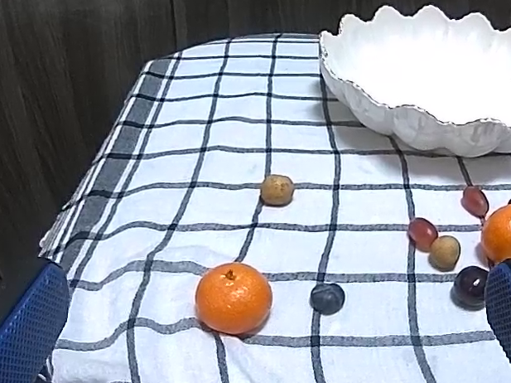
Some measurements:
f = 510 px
To place the orange at 233,298 at the white scalloped bowl at 469,89, the robot would have to move it horizontally to the right in the image.
the orange at 233,298 is the destination; in depth from the camera, the white scalloped bowl at 469,89 goes closer
Toward the orange at 233,298, the white scalloped bowl at 469,89 must move in the image in this vertical direction: down.
